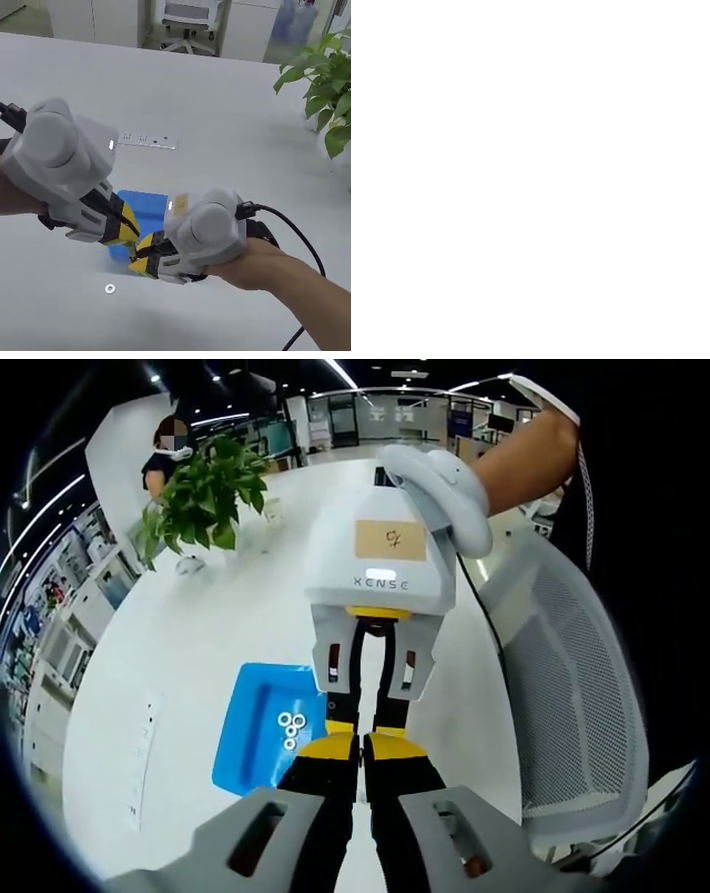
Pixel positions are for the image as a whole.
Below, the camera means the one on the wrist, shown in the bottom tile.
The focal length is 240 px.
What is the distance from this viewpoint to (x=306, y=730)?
10.69 inches

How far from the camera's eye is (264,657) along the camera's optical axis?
353mm

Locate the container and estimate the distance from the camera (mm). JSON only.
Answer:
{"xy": [250, 731], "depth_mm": 267}

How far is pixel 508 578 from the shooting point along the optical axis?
0.34 meters

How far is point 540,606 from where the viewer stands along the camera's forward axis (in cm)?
28.4

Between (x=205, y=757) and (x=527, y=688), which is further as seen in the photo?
(x=527, y=688)

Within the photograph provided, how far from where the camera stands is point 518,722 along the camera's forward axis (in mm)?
273

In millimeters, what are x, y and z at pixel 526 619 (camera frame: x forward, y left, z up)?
(311, -269, 11)

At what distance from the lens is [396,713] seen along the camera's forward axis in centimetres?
15.4

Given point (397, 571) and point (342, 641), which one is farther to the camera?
point (342, 641)

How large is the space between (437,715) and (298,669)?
181 mm

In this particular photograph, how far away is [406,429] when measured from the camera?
4.24 m

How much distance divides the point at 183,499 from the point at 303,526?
364 mm

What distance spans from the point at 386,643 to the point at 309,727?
181 millimetres

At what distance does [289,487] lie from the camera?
97.9 centimetres

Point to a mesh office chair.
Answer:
[566,694]

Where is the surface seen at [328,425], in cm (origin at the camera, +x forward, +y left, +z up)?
(417.6, 77.0, 491.0)

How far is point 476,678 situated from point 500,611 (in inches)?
5.85

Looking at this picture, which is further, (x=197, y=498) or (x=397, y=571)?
(x=197, y=498)
